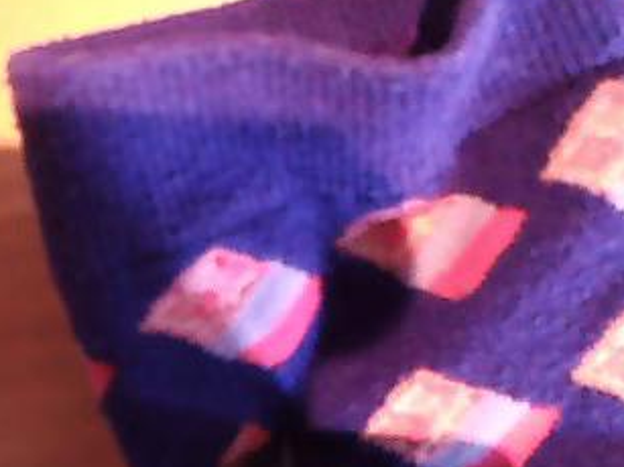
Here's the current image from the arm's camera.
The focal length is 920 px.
Q: Check if the spot at pixel 340,342 is closer to camera than the spot at pixel 17,31. Yes or no?
A: yes
Q: From where this photo was taken, how far away is the spot at pixel 19,37?
A: 139 millimetres
Q: Does the camera see the spot at pixel 55,297 from a shorter distance than the spot at pixel 157,210? Yes or no?
A: no
Q: 60 millimetres: is the spot at pixel 285,427 farther than that from the camera? Yes or no?
A: yes
Q: Tell me how far into the scene the spot at pixel 108,258 sits, measured from the camera.
A: 105 millimetres
Q: how far between the spot at pixel 285,427 and the spot at pixel 157,210
A: 32 millimetres
Q: what is distance between the spot at pixel 108,258 and the spot at pixel 17,31
A: 52 millimetres
